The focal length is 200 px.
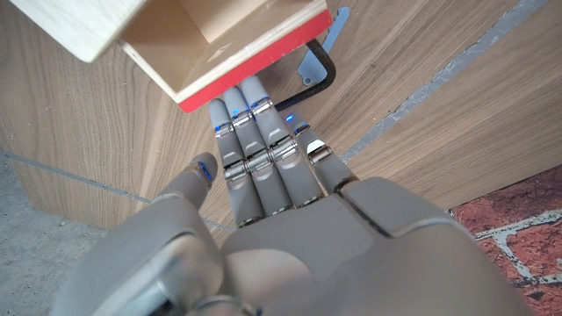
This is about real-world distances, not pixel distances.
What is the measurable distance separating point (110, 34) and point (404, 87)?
0.876 feet

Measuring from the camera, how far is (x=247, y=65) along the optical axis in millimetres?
127

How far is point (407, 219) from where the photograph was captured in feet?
0.206

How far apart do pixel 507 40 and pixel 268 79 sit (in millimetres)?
237

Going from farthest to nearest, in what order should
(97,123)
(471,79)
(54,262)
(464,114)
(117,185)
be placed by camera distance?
(54,262) → (117,185) → (97,123) → (464,114) → (471,79)

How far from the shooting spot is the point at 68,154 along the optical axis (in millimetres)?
349

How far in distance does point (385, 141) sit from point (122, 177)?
1.572 feet

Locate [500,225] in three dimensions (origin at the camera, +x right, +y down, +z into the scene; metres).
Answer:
(0.376, 0.096, 0.331)

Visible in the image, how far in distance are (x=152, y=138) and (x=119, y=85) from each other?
0.269ft

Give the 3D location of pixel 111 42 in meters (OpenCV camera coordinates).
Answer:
(-0.092, -0.061, 0.109)

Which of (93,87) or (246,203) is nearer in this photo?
(246,203)

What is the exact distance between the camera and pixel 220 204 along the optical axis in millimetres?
433

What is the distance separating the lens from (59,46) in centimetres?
22.4

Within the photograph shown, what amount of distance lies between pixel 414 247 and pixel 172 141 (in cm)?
33.5

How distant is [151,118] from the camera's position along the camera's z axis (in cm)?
28.5

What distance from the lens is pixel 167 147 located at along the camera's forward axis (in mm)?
324

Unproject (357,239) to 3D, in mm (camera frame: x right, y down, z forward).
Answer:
(25, 22, 62)

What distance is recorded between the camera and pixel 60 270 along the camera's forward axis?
0.474m

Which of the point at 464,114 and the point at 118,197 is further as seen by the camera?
the point at 118,197

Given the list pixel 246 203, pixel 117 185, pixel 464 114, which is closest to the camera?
pixel 246 203

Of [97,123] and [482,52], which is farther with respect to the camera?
[97,123]

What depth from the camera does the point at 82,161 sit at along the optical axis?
363 millimetres

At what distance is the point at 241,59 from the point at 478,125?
0.313 metres
